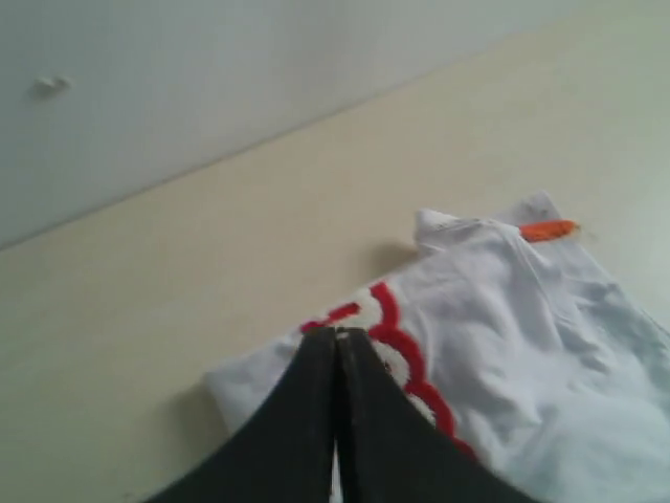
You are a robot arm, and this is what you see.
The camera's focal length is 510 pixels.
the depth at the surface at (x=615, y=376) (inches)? 14.4
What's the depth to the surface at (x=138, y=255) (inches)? 17.3
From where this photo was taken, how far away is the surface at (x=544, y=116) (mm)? 567
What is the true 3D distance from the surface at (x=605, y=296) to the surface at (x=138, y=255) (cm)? 38.3
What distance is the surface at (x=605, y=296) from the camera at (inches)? 16.2
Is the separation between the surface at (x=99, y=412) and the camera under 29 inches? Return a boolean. True
